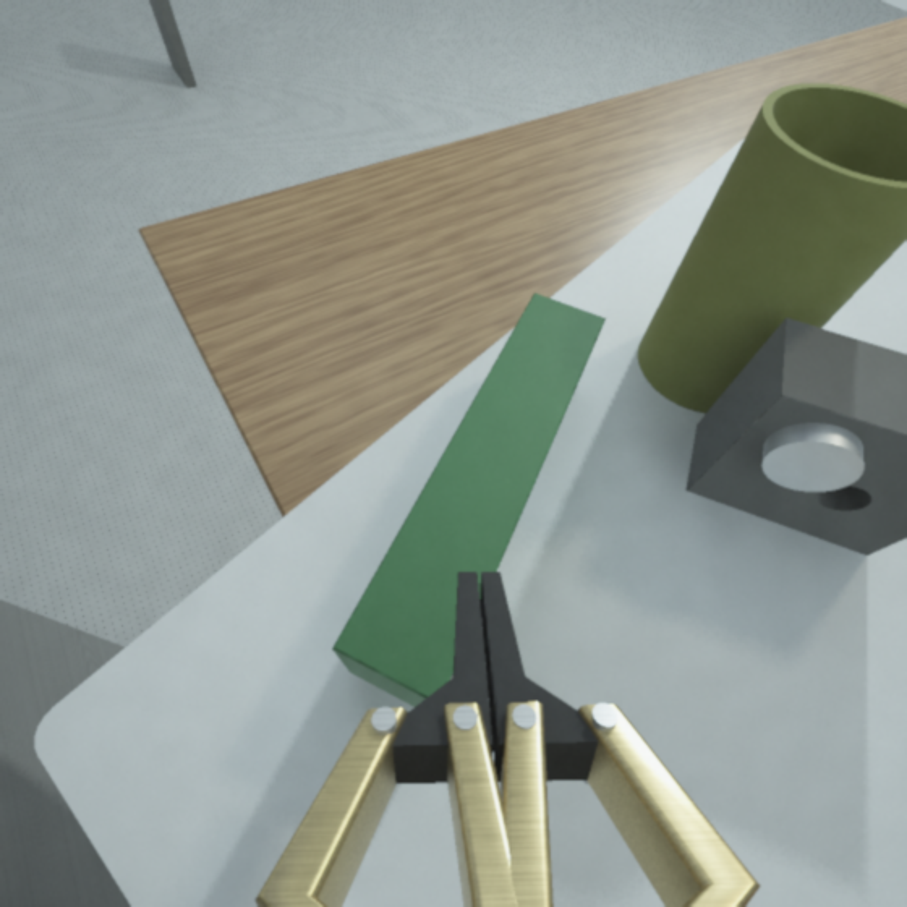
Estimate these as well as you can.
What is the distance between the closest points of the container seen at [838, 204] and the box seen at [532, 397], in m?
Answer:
0.041
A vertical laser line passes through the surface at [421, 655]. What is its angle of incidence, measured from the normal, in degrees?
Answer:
0
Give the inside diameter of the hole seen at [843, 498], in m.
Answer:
0.019
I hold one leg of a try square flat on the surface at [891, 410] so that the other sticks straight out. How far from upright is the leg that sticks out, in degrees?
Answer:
0
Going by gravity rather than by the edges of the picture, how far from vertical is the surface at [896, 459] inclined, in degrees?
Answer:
0
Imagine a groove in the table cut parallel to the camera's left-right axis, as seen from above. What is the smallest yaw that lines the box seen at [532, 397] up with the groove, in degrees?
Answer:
65
